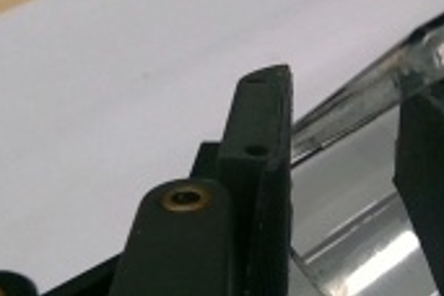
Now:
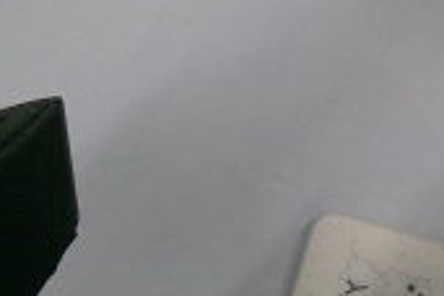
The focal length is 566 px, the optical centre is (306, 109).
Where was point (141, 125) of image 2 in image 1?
out of view
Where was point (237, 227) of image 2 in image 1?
out of view
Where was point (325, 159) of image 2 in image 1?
out of view
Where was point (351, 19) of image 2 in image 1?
out of view
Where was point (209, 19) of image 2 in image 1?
out of view
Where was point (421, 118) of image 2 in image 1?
out of view
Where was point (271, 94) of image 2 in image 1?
out of view
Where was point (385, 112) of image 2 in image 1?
out of view
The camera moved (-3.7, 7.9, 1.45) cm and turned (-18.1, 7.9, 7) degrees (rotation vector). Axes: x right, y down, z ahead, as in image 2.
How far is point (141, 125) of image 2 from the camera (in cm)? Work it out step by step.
Same point in image 1: out of view, so can't triangulate
Estimated depth ≈ 15.5 cm
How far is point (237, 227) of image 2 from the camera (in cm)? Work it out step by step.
Same point in image 1: out of view, so can't triangulate
Estimated depth ≈ 14.2 cm
